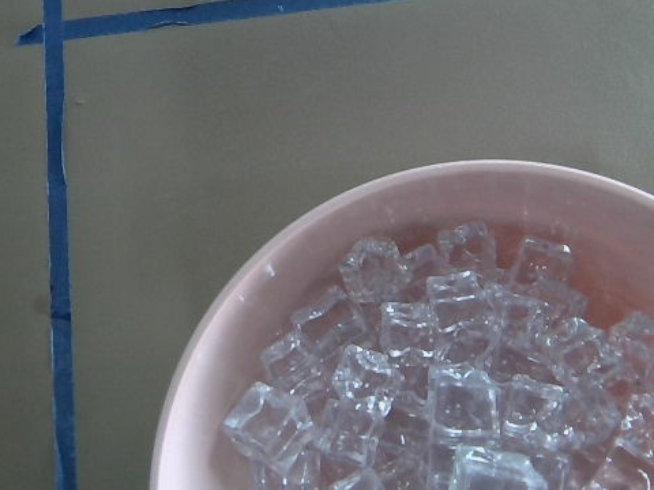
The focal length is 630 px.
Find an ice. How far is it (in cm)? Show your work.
Pixel: (269, 425)
Edge pixels: (238, 402), (301, 447)
Apparent size = sqrt((301 - 238)^2 + (447 - 402)^2) = 77 px
Real size ≈ 2.9 cm
Distance = focal length * real size / apparent size = 630 * 2.9 / 77 = 23.7 cm
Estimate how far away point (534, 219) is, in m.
0.219
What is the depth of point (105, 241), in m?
0.302
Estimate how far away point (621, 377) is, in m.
0.230
